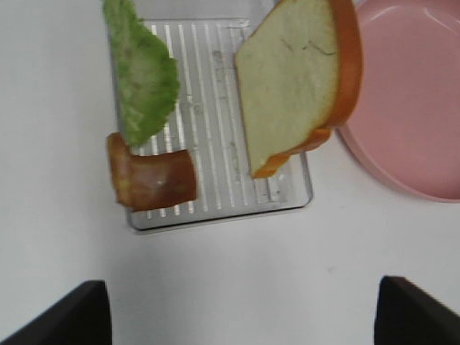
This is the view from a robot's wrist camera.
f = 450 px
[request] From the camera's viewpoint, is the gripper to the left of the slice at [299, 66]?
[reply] Yep.
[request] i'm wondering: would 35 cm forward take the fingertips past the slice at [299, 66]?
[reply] Yep.
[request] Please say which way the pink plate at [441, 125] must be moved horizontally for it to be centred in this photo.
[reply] Left.
